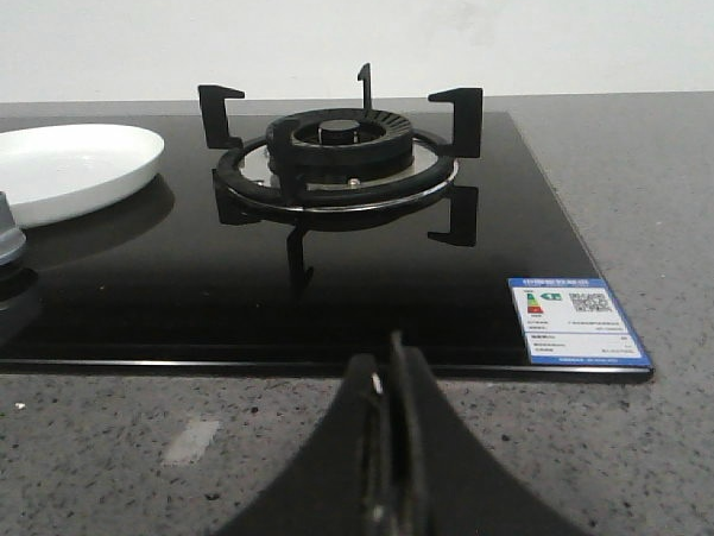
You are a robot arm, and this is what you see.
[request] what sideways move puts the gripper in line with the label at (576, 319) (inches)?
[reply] Looks like 3.2 inches to the right.
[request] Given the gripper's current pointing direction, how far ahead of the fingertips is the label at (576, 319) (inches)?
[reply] Still 5.0 inches.
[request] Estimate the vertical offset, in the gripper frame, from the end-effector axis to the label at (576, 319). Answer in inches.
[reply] The gripper should go 2.0 inches down.
